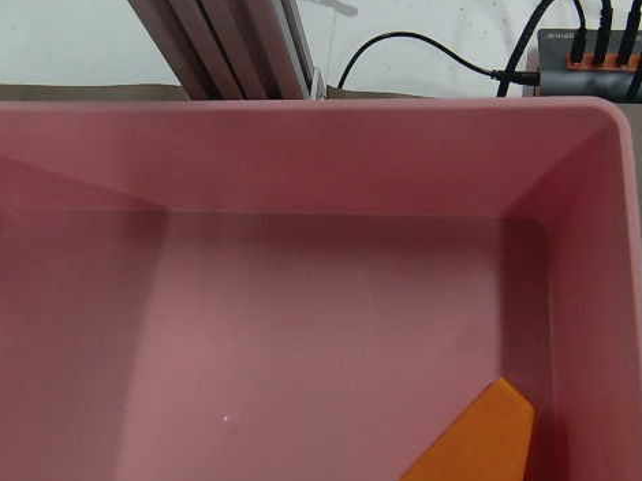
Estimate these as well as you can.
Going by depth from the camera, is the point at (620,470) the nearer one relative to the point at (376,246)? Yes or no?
Yes.
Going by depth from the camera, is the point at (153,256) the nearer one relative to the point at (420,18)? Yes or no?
Yes.
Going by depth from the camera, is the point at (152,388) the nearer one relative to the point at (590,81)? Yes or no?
Yes.
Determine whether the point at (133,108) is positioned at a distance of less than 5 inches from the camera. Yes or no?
No.
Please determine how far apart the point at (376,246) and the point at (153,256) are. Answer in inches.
4.7
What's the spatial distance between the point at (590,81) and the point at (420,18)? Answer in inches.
5.7
